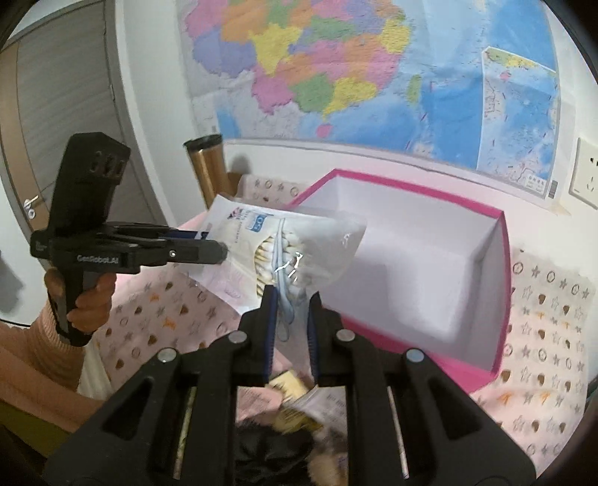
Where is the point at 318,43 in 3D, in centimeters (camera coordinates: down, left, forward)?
(-32.3, -4.6, 28.8)

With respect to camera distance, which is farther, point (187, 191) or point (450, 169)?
point (187, 191)

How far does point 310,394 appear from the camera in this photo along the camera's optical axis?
0.18 m

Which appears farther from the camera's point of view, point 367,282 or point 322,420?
point 367,282

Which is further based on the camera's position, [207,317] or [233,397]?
[207,317]

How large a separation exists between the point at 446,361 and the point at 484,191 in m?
0.27

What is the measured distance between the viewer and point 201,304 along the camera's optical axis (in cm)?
32.6

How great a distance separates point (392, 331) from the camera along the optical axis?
24.4 cm

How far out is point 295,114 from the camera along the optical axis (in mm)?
410

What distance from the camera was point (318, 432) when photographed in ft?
0.50

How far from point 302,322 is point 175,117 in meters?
0.92

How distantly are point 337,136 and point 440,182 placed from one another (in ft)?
0.64

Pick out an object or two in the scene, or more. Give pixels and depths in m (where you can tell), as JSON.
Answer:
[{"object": "map", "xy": [373, 74], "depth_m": 0.272}, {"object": "black cloth", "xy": [269, 452]}, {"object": "pink box", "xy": [501, 298]}, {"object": "patterned tablecloth", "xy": [542, 336]}, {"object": "gold tumbler", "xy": [208, 171], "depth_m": 0.454}]

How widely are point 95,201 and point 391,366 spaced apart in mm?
231

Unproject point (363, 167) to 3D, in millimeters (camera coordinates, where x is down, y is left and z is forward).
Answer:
(-119, -128, 383)

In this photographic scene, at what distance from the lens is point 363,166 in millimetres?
381

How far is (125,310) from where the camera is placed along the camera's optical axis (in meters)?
0.32

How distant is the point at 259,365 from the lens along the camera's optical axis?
0.214ft
